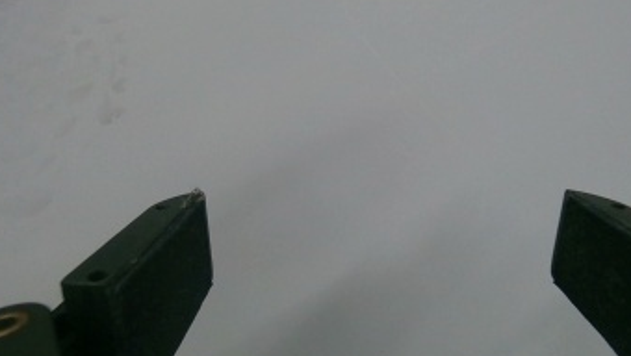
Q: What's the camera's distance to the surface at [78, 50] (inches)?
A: approx. 9.8 in
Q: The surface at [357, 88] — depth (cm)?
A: approx. 20.2 cm
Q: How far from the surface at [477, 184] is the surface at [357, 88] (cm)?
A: approx. 7.8 cm
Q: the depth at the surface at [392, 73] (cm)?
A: approx. 20.5 cm
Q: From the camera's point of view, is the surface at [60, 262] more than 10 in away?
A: no
